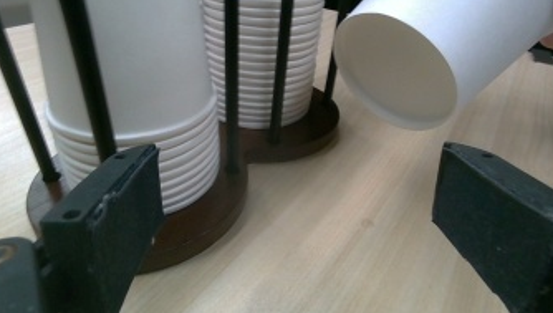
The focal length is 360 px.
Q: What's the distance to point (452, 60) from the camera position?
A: about 11.6 cm
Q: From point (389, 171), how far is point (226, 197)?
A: about 10.6 cm
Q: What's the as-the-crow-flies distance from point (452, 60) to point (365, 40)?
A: about 3.3 cm
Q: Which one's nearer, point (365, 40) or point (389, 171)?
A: point (365, 40)
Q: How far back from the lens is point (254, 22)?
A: about 18.9 cm
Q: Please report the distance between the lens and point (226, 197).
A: about 17.5 cm
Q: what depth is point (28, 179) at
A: about 19.1 cm
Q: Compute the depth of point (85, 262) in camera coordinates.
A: about 6.3 cm
